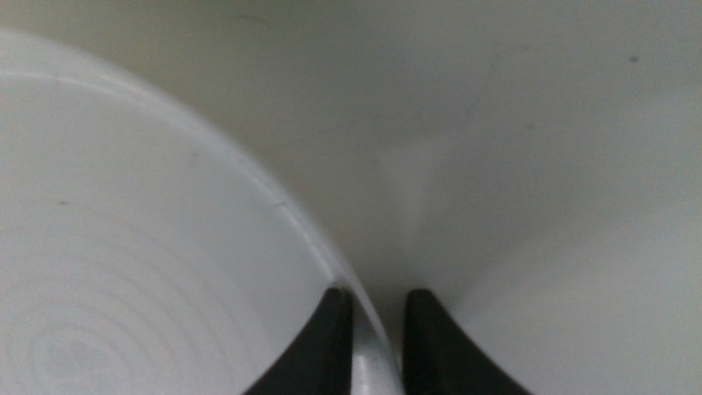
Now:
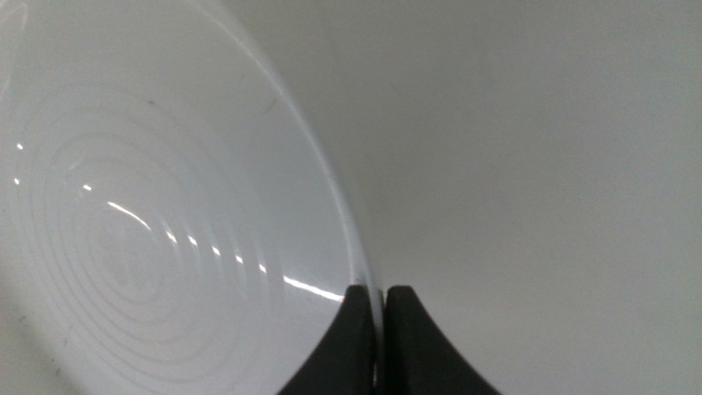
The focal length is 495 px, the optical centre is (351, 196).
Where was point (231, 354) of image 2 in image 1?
out of view
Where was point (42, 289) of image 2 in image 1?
out of view
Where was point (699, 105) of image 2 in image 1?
out of view
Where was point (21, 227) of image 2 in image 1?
out of view
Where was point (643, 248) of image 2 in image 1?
out of view
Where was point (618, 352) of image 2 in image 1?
out of view
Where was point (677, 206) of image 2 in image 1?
out of view
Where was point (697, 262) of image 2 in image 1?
out of view
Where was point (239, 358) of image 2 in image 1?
out of view
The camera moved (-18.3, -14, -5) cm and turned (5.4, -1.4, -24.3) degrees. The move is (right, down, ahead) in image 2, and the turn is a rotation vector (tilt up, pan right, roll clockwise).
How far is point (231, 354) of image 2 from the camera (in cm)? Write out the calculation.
Match in image 1: out of view, so can't triangulate
Estimated depth ~ 14.2 cm
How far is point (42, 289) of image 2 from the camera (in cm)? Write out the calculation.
Match in image 1: out of view, so can't triangulate
Estimated depth ~ 15.4 cm
